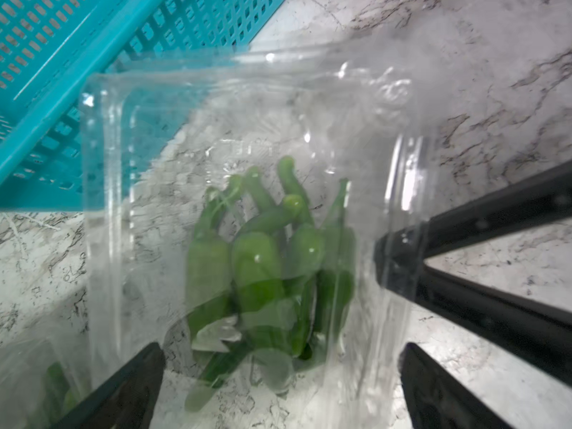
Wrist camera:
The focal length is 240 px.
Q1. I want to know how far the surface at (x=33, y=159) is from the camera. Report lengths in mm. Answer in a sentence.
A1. The surface at (x=33, y=159) lies at roughly 126 mm from the camera.

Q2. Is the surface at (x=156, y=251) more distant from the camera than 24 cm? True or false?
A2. false

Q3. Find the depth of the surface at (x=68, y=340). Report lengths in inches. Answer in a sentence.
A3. The surface at (x=68, y=340) is at a depth of 7.3 in.

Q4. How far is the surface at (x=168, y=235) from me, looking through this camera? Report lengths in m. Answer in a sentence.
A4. Measured from the camera, the surface at (x=168, y=235) is 0.196 m away.

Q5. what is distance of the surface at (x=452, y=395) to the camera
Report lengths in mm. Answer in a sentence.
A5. The camera is separated from the surface at (x=452, y=395) by 69 mm.

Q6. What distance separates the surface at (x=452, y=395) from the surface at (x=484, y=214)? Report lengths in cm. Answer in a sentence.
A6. From the surface at (x=452, y=395) to the surface at (x=484, y=214) it is 4.9 cm.

